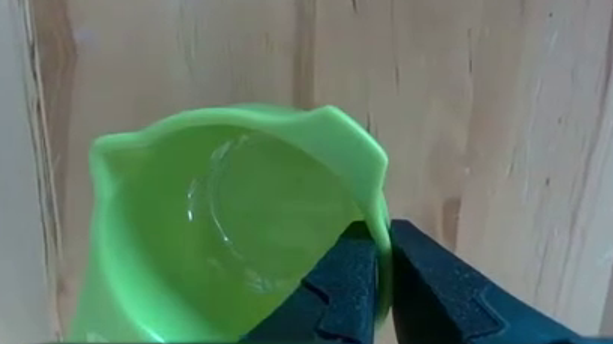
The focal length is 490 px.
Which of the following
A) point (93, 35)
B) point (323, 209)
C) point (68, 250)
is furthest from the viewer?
point (68, 250)

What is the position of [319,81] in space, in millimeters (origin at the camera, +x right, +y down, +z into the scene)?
(4, -26, 139)

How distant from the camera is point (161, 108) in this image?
0.15 metres

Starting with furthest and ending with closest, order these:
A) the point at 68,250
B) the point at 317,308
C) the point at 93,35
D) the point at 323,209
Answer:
the point at 68,250
the point at 93,35
the point at 323,209
the point at 317,308

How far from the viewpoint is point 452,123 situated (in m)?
0.13

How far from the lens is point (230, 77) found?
0.14 metres

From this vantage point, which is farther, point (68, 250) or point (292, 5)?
point (68, 250)

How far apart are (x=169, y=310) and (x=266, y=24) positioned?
80mm

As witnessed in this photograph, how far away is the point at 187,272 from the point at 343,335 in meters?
0.07

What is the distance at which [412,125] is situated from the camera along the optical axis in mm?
136

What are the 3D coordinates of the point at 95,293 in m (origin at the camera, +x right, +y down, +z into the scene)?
(-0.047, 0.027, 0.113)

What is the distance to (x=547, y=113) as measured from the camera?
0.414 feet

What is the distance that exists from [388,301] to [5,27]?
145 mm

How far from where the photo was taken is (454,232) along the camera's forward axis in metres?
0.14

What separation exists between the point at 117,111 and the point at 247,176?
2.24 inches

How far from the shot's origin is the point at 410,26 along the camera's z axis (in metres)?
0.13

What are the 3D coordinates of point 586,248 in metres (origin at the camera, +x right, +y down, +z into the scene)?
(0.080, 0.022, 0.134)

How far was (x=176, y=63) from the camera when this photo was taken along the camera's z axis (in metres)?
0.15

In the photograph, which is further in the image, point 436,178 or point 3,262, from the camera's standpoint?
point 3,262

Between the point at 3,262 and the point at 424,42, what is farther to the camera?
the point at 3,262

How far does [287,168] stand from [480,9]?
0.07 m

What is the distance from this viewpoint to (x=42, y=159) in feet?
0.55
